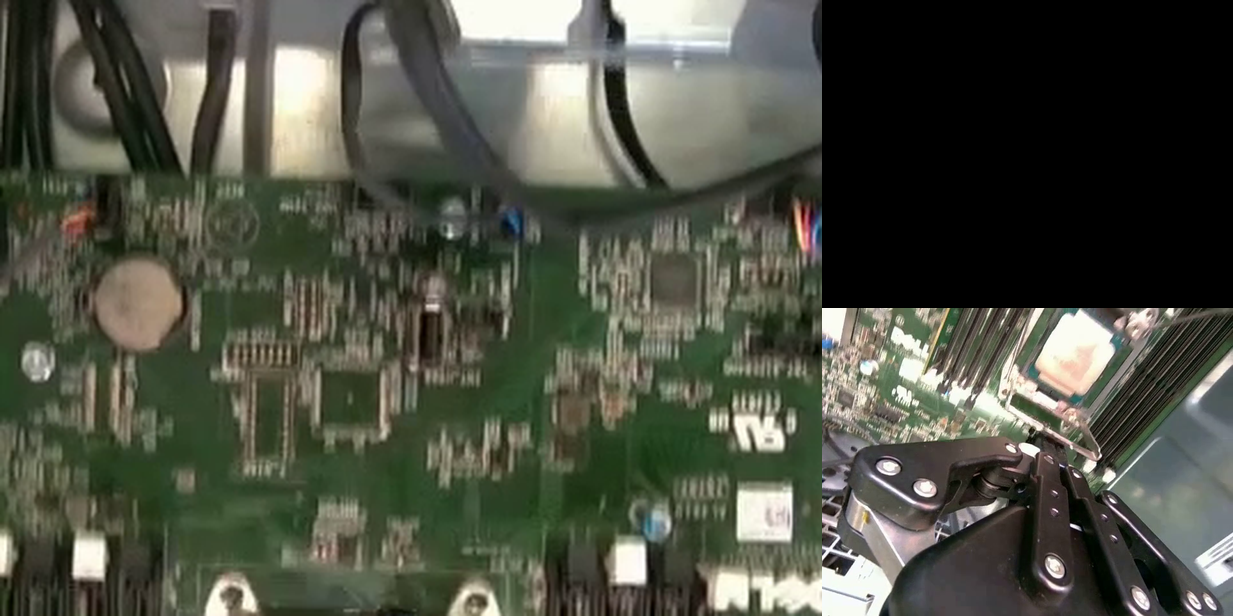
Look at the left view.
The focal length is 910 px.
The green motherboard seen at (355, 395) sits 21.1 centimeters from the camera.
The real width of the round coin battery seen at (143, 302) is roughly 2.1 centimeters.
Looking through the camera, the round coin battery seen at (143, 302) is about 20.5 centimeters away.
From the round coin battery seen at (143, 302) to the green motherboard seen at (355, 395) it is 5.3 centimeters.
